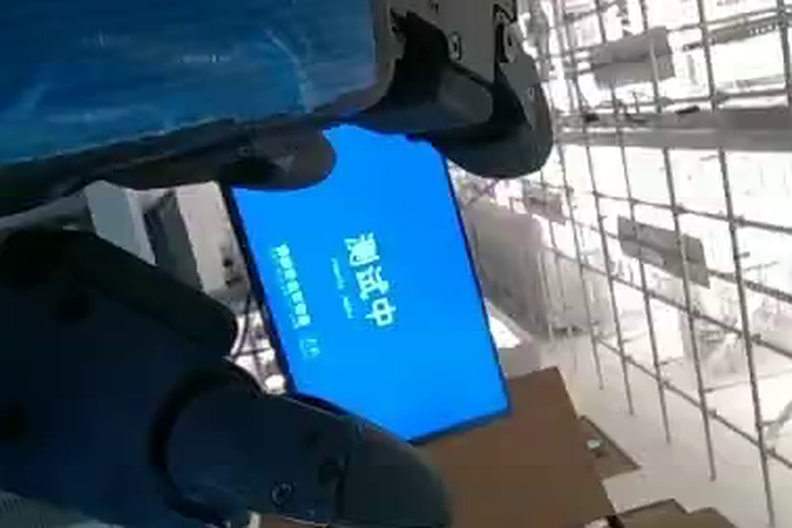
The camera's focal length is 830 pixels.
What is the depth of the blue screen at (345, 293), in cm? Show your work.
Actual size ≈ 31.9 cm
Endpoints: (264, 319), (470, 254)
Size in the image = sqrt((470 - 264)^2 + (319 - 254)^2) = 216 px
Distance from the camera = focal length * actual size / size in the image = 830 * 31.9 / 216 = 122.6 cm
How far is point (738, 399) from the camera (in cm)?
394.9
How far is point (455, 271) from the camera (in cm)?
123.7
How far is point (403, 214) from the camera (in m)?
1.208
